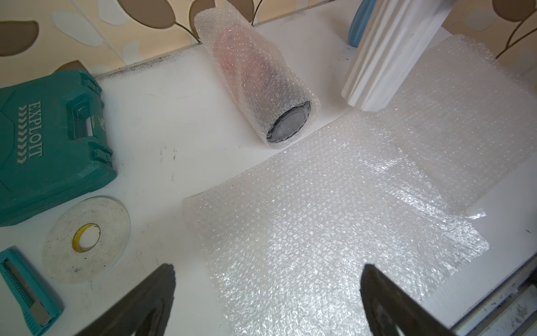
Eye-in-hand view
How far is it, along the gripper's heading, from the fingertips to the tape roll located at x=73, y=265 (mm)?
about 127 mm
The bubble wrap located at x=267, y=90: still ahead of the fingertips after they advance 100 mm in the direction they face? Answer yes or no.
yes
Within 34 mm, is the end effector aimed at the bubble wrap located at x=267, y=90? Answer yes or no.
no
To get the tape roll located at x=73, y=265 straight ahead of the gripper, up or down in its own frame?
down
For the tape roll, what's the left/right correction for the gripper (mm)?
294 mm left
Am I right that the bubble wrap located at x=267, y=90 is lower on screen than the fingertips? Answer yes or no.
no
